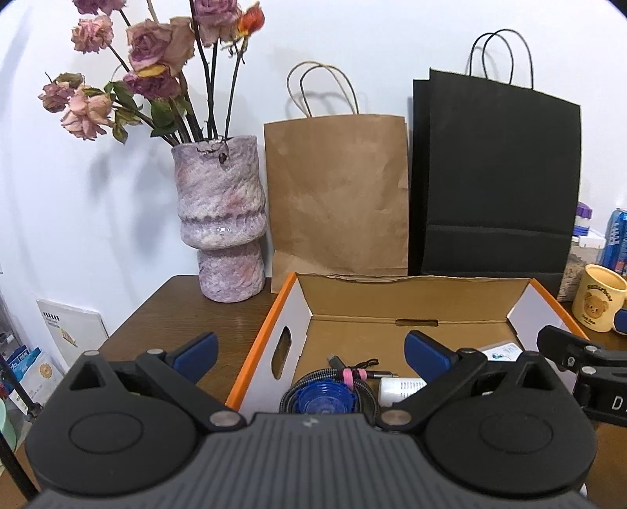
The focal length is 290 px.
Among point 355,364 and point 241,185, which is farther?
point 241,185

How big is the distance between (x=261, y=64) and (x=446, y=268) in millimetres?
423

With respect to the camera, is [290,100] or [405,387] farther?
[290,100]

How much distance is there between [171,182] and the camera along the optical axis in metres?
0.495

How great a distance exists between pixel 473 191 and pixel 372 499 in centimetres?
37.5

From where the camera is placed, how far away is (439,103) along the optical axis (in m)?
0.294

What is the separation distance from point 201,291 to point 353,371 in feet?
1.033

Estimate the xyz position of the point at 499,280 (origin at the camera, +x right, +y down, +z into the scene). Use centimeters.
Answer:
(24.7, 2.5, 32.8)

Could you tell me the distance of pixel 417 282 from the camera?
0.350m

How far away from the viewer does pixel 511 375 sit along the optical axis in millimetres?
69

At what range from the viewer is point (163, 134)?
0.336 meters

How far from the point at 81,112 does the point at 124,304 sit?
543 millimetres

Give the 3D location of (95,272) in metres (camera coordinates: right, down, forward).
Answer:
(-0.571, 0.029, 0.617)

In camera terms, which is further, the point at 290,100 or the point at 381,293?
the point at 290,100

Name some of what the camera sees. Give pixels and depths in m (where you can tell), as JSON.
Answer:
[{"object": "coiled cable", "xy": [352, 378]}, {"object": "cardboard box", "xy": [392, 309], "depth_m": 0.371}, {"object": "white tube", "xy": [399, 387], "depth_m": 0.238}]

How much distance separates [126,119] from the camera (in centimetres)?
30.4

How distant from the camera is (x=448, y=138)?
1.013ft

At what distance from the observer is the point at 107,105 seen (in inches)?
10.30
